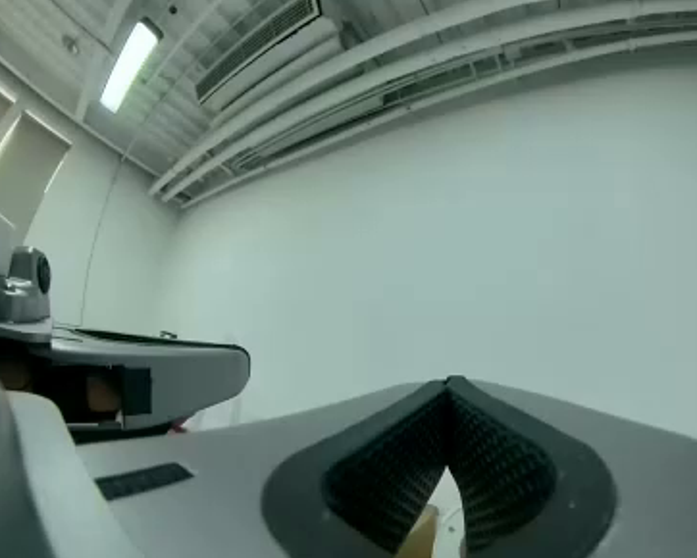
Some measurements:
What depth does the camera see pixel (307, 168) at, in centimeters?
212.6
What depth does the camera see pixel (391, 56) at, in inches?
58.7
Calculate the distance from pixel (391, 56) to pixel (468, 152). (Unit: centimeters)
86.9
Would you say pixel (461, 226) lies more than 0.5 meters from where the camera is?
yes
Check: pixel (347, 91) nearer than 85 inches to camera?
yes
